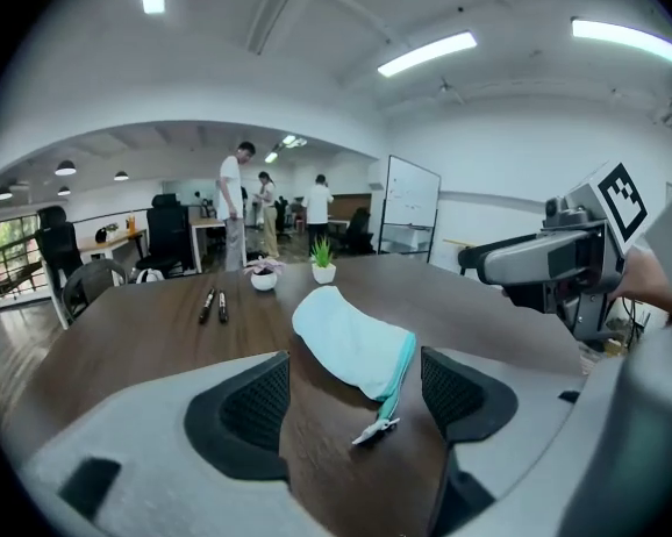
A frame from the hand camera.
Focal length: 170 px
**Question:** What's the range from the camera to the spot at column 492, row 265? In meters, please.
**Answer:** About 0.112m.

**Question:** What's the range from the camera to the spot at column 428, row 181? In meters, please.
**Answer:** About 2.296m.

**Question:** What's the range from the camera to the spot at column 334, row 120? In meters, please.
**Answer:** About 2.496m.

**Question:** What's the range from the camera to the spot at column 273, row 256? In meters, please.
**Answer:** About 3.187m.

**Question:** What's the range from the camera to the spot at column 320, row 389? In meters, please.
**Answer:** About 0.190m.

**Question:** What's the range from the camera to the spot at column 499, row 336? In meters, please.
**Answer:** About 0.255m.

